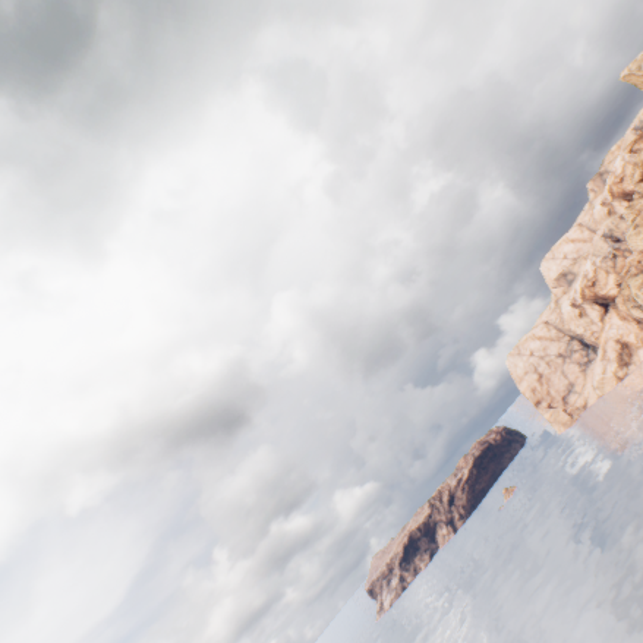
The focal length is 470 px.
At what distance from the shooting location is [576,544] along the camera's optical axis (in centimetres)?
8417

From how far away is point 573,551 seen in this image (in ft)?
272

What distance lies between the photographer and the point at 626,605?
58.6 metres

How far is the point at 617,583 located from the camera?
63.7m

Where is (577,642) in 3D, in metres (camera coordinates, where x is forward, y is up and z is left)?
(62.03, -38.47, -30.94)

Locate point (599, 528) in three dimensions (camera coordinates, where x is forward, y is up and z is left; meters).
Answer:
(80.42, -32.35, -44.29)

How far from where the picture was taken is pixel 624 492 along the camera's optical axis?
269ft

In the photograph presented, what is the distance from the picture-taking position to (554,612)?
240 feet

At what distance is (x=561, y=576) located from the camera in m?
80.0

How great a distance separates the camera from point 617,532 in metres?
73.9

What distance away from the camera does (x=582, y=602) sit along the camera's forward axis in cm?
6809
